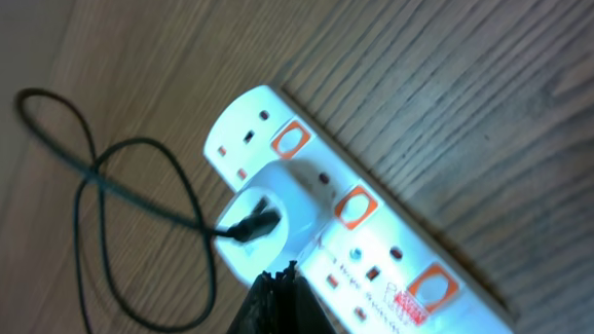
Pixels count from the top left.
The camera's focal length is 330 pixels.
Estimate the distance between the camera and the surface at (547,162). Use meters. Just the number.
=> 0.156
Estimate the distance between the camera and the surface at (13,26). Use meters. Just the number.
=> 0.414
Estimate the distance between the camera and the surface at (119,293). Use meters. Just the number.
=> 0.341
Estimate the distance between the camera and the surface at (384,91). Use meters. Just the number.
=> 0.190
Estimate the distance between the camera and the surface at (580,43). Use meters. Just the number.
=> 0.147
Estimate the distance between the camera and the surface at (233,213). Use meters. Just the number.
=> 0.176
What is the depth value of the surface at (63,229) in meters? Just the number.
=> 0.393
What's the spatial distance between the surface at (580,43) and the surface at (119,293) in meters? Just the number.
=> 0.409
